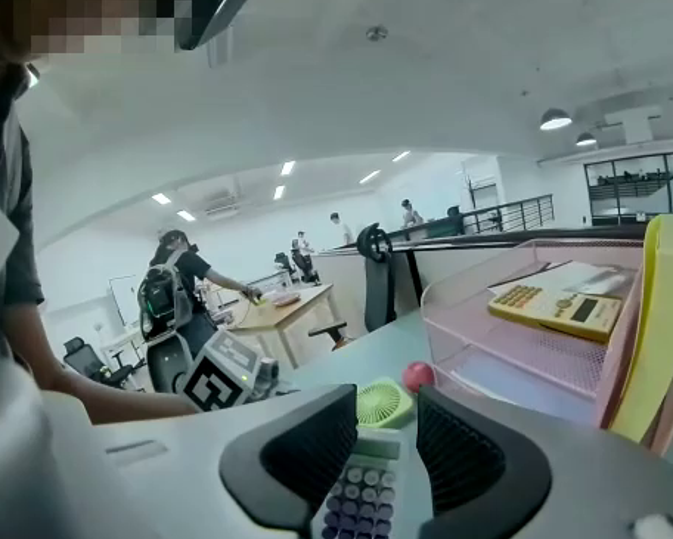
**How far back from the lens is pixel column 326, row 154?
Options: 0.80 meters | 2.57 meters | 0.45 meters | 1.43 meters**
2.57 meters

**Please compare pixel column 555, row 104 and pixel column 350, row 275 and say which is nearer to the camera.
Options: pixel column 350, row 275 | pixel column 555, row 104**
pixel column 350, row 275

**Can you tell me which is farther away, pixel column 576, row 173 or pixel column 498, row 87?
Options: pixel column 498, row 87 | pixel column 576, row 173**
pixel column 576, row 173

**Quick one: depth of pixel column 536, row 148?
Options: 1.82 meters | 3.87 meters**
3.87 meters

**what depth is pixel column 309, row 268 at
Options: 1.81 meters | 5.48 meters | 3.15 meters | 9.54 meters**
5.48 meters

